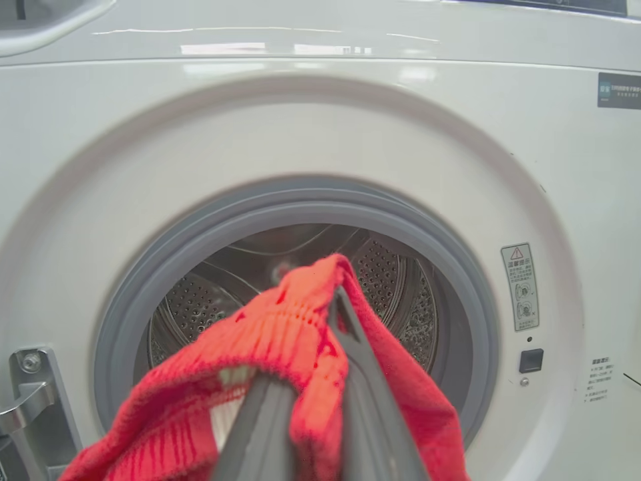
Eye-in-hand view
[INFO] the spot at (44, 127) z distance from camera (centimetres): 16
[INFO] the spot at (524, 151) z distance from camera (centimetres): 21
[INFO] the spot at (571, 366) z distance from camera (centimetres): 26
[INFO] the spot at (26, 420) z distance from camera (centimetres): 19
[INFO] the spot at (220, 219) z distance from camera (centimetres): 20
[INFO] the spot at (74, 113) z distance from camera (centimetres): 16
